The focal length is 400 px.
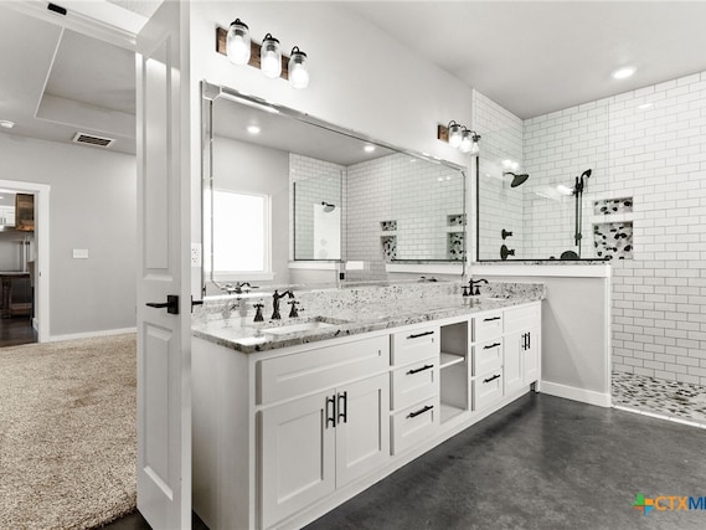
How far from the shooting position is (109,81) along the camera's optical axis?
3899 mm

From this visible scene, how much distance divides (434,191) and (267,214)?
72.6 inches

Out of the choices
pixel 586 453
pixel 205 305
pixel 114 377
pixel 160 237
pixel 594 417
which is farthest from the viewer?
pixel 114 377

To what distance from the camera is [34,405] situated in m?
2.88

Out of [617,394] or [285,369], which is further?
[617,394]

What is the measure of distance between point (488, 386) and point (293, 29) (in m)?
2.68

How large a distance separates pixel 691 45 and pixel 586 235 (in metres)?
1.76

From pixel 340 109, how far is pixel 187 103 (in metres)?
1.53

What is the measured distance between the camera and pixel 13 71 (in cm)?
326

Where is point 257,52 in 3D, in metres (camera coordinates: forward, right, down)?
(2.26, -0.55, -1.21)

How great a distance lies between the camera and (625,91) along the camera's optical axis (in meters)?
4.17

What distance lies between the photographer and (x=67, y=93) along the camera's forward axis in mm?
4213

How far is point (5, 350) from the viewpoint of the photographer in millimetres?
4474

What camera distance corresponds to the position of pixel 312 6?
257 centimetres

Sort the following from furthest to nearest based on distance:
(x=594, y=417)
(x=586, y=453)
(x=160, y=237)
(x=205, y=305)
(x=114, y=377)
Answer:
(x=114, y=377) → (x=594, y=417) → (x=586, y=453) → (x=205, y=305) → (x=160, y=237)

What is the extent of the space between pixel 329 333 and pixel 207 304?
706 mm

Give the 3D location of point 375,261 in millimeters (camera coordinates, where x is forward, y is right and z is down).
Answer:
(2954, 162, -27)

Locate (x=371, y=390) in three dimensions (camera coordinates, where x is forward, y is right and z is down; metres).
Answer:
(1.90, 0.09, 0.60)

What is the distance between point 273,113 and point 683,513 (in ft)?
9.32

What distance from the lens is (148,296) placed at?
5.23ft

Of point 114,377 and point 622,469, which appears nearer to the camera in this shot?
point 622,469

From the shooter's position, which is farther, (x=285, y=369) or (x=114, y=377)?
(x=114, y=377)

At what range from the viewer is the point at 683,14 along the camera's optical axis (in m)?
2.94
